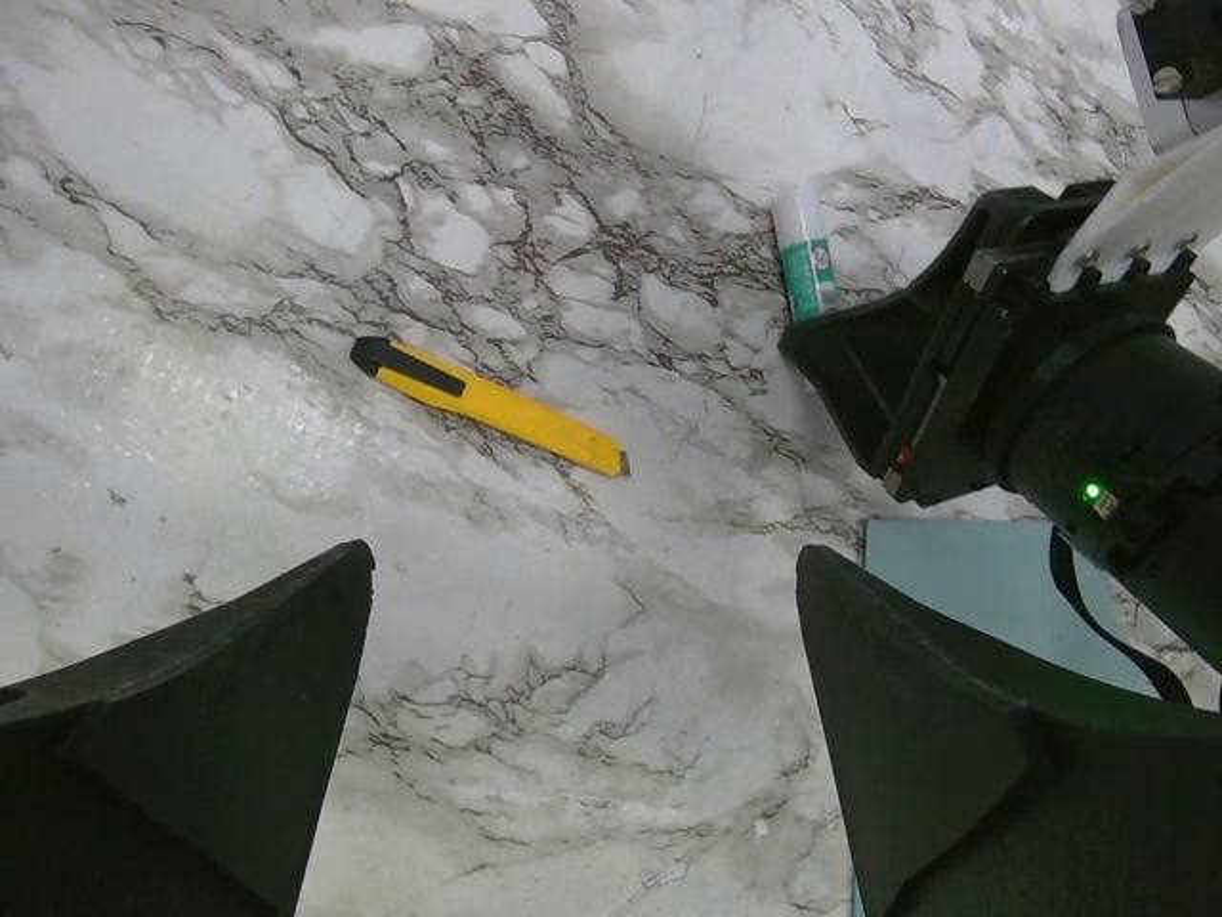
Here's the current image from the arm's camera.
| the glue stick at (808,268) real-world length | 5.5 centimeters |
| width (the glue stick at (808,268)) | 2.0 centimeters |
